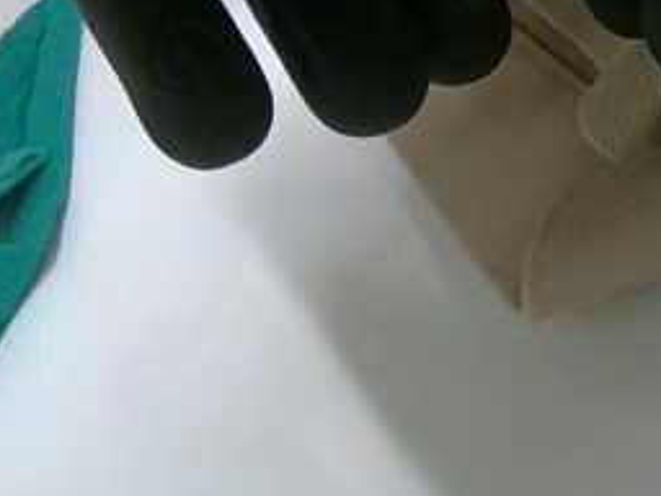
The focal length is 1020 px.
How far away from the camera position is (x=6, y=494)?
0.220m

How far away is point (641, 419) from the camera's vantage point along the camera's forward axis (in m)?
0.126

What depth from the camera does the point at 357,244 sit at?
0.187 m

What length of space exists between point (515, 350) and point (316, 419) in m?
0.038

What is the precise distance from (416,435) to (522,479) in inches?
0.84

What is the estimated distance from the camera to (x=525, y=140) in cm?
16.9

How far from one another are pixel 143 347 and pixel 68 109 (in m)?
0.126

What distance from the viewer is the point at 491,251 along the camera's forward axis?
0.161 meters

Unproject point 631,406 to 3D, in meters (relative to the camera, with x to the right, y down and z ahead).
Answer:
(0.039, 0.020, 0.128)

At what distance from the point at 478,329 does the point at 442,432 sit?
0.017 m

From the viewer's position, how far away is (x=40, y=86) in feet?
1.094

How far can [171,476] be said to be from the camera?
186 mm

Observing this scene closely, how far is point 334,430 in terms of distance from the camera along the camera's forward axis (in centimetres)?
16.4

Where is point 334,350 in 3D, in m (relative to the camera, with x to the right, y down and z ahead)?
(0.001, 0.017, 0.175)

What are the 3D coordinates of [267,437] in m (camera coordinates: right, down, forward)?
(-0.010, 0.031, 0.173)

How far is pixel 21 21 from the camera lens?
15.40 inches

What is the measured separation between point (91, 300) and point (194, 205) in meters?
0.032

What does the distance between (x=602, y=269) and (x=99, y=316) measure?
136 millimetres
